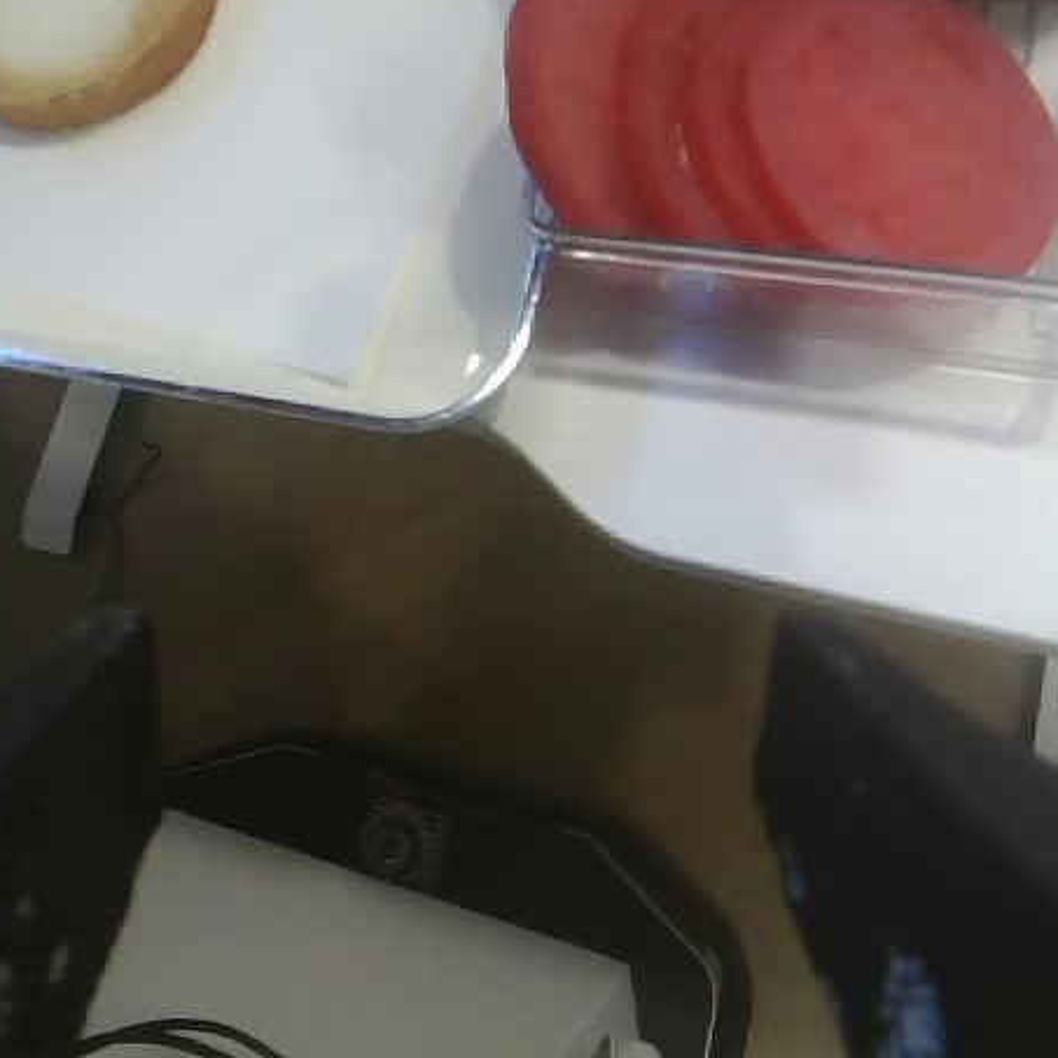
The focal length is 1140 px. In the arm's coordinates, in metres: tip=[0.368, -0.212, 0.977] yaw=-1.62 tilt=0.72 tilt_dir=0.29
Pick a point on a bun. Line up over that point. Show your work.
Bun: pixel (52, 31)
Spot straight below the gripper: (646, 753)
Error right in the image ≈ -0.160 m
Error up in the image ≈ 0.205 m
Image right, in the arm's axes = (cos(yaw), sin(yaw)) = (cos(-1.62), sin(-1.62)) = (-0.049, -0.999)
Image up, in the arm's axes = (-sin(yaw), cos(yaw)) = (0.999, -0.049)
Move = error right × image right + error up × image up = -0.160 × (-0.049, -0.999) + 0.205 × (0.999, -0.049) = (0.213, 0.150) m
Target = tip + move = (0.368, -0.212) + (0.213, 0.150) = (0.581, -0.062) m
Distance to move = √(0.213² + 0.150²) = 0.261 m
Lined up to begin with (within 0.02 m)? 0.261 ≥ 0.02, so no
